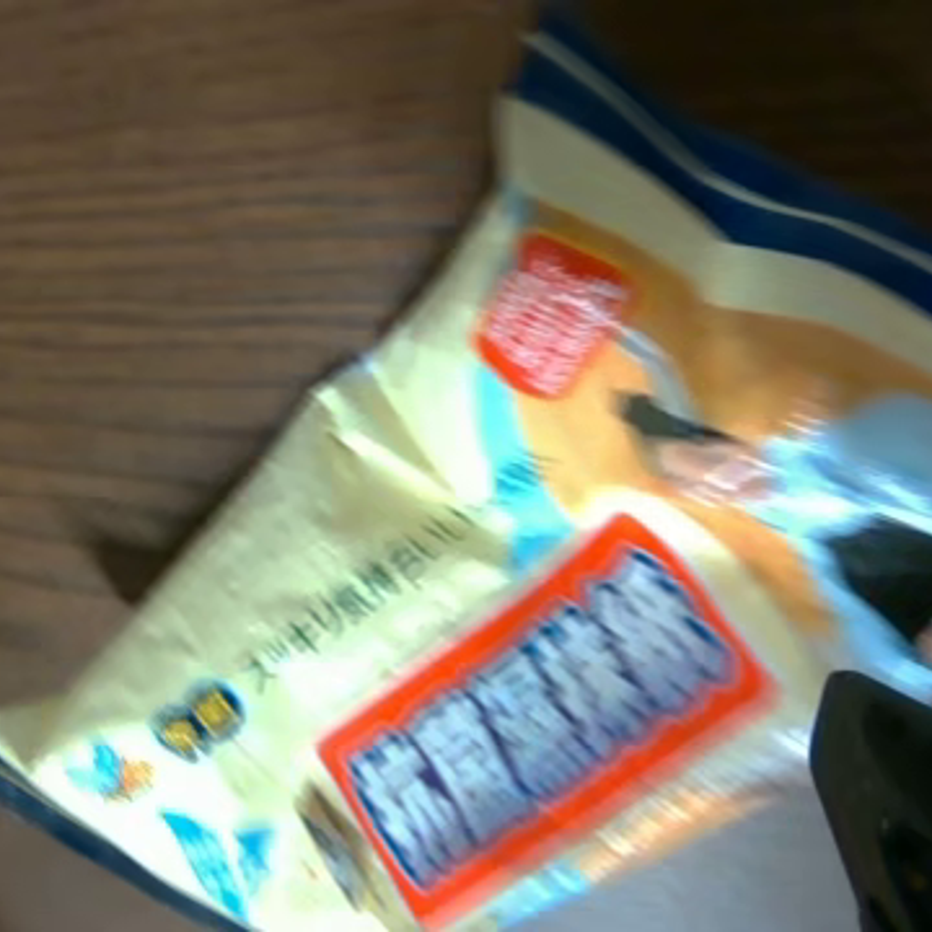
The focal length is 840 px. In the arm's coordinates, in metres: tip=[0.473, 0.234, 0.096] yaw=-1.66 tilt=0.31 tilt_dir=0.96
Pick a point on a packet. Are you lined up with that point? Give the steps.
Packet: pixel (721, 456)
Going straight down, the gripper lands at: (491, 498)
Offset right in the picture ≈ 0.041 m
Offset up in the picture ≈ 0.025 m
Picture right, in the arm's axes = (cos(yaw), sin(yaw)) = (cos(-1.66), sin(-1.66)) = (-0.089, -0.996)
Picture up, in the arm's axes = (-sin(yaw), cos(yaw)) = (0.996, -0.089)
Move = offset right * picture right + offset up * picture up = 0.041 * (-0.089, -0.996) + 0.025 * (0.996, -0.089) = (0.021, -0.043) m
Goal = tip + move = (0.473, 0.234) + (0.021, -0.043) = (0.494, 0.191) m
Length of the move = sqrt(0.021^2 + (-0.043)^2) = 0.048 m
Lined up (within 0.02 m)? 0.048 >= 0.02, so no
